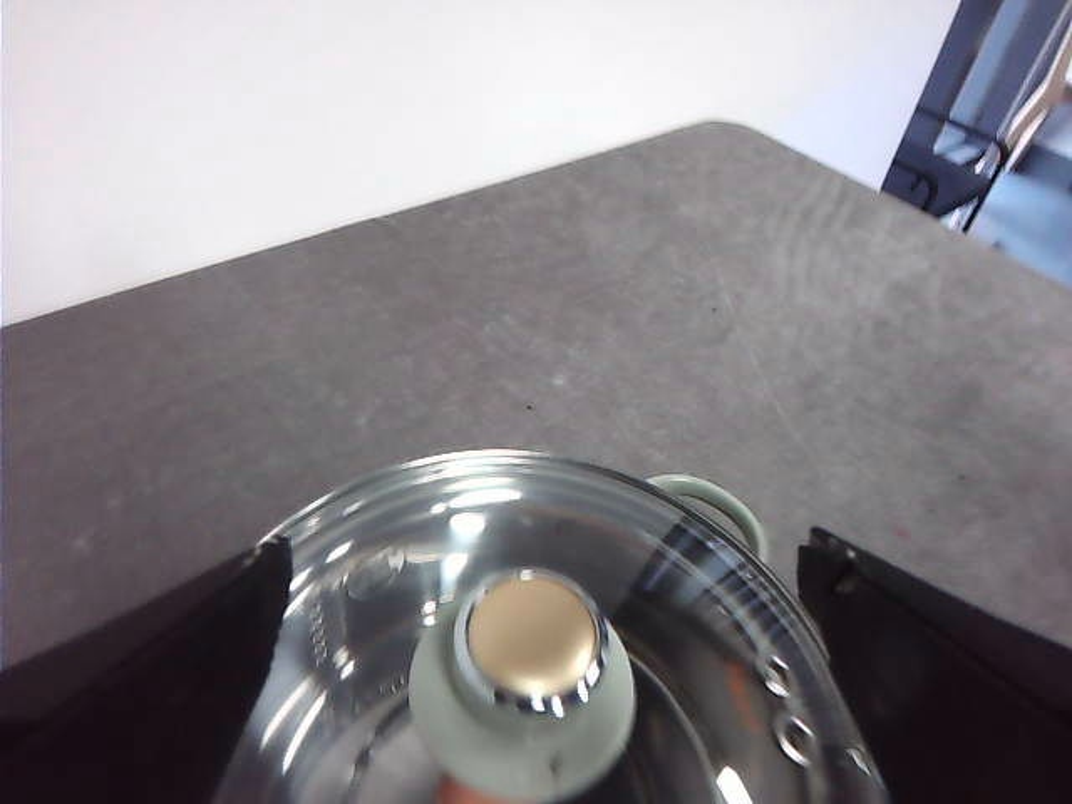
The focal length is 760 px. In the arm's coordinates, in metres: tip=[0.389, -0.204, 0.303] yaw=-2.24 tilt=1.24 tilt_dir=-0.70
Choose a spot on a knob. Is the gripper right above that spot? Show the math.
Knob: pixel (526, 680)
Spot straight below the gripper: below the picture
Gap right in the picture ≈ 0.002 m
Gap up in the picture ≈ 0.032 m
Picture right, in the arm's axes = (cos(yaw), sin(yaw)) = (cos(-2.24), sin(-2.24)) = (-0.620, -0.784)
Picture up, in the arm's axes = (-sin(yaw), cos(yaw)) = (0.784, -0.620)
Move = gap right * picture right + gap up * picture up = 0.002 * (-0.620, -0.784) + 0.032 * (0.784, -0.620) = (0.024, -0.021) m
Target = tip + move = (0.389, -0.204) + (0.024, -0.021) = (0.413, -0.225) m
Distance to move = sqrt(0.024^2 + (-0.021)^2) = 0.032 m
Lined up (within 0.02 m)? 0.032 >= 0.02, so no
